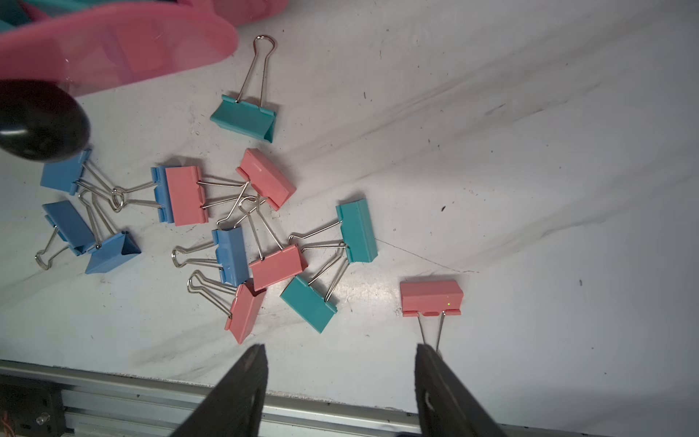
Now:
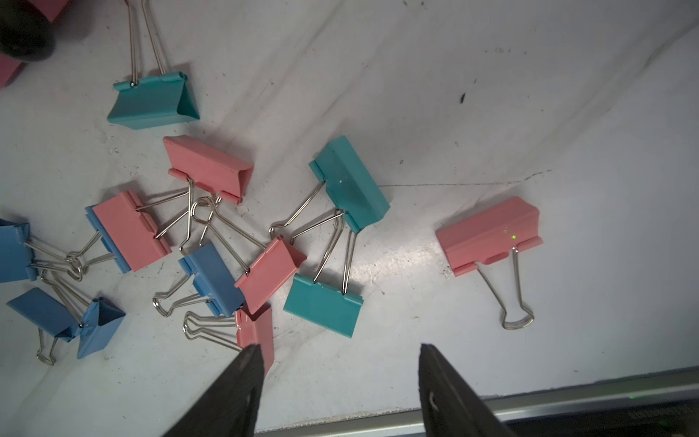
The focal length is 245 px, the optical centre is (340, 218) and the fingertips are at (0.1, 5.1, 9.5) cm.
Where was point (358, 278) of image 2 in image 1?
[338, 293]
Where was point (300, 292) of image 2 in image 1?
[295, 288]
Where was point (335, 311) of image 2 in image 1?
[315, 310]
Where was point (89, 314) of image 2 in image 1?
[111, 241]
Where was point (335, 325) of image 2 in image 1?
[312, 321]
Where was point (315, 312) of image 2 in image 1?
[301, 306]
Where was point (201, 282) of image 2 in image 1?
[224, 253]
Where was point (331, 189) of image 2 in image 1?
[343, 228]
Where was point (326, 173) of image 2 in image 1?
[344, 216]
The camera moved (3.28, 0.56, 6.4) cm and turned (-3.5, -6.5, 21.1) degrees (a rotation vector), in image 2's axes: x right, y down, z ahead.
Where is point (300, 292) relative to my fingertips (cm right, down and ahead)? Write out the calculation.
In image 1: (295, 288)
Lens distortion: small
Corrected for the turn = (295, 288) rotated by (3.5, 6.5, -21.1) degrees = (348, 278)
Disparity in x = 348 - 300 = 48 px
Pixels from centre = 348 - 340 = 8 px
Depth = (focal length * move right - pixels from centre * move ahead) / disparity = (245 * 3.28 - 8 * 6.4) / 48 = (803.6 - 51.2) / 48 = 752.4 / 48 = 15.7 cm
Right of the camera ~ -2.6 cm
Down from the camera ~ 4.4 cm
From the fingertips = (right, down, depth) - fingertips = (-2.6, 4.4, 15.7) - (0.1, 5.1, 9.5) = (-2.7, -0.7, 6.2) cm
Between the fingers? no
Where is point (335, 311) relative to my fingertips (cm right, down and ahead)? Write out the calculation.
In image 1: (315, 310)
Lens distortion: small, but non-square pixels can throw off triangulation
Estimated depth ~ 16.5 cm
Right of the camera ~ -0.4 cm
Down from the camera ~ 5.8 cm
From the fingertips = (right, down, depth) - fingertips = (-0.4, 5.8, 16.5) - (0.1, 5.1, 9.5) = (-0.5, 0.7, 7.0) cm
Between the fingers? no
